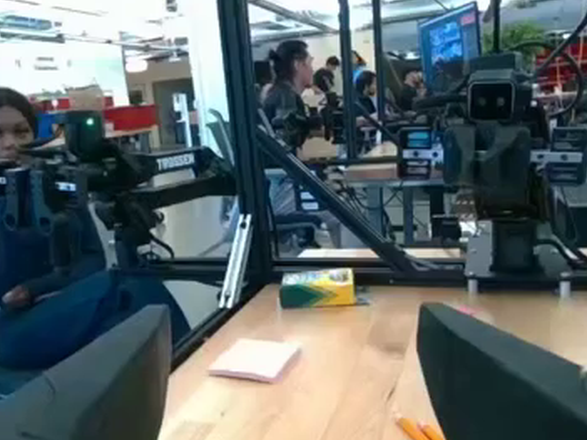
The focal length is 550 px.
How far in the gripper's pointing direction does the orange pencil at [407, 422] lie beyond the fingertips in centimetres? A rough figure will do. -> 27 cm
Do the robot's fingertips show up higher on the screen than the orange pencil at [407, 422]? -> Yes
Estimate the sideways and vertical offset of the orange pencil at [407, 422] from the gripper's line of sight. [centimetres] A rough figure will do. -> Right 12 cm and down 24 cm
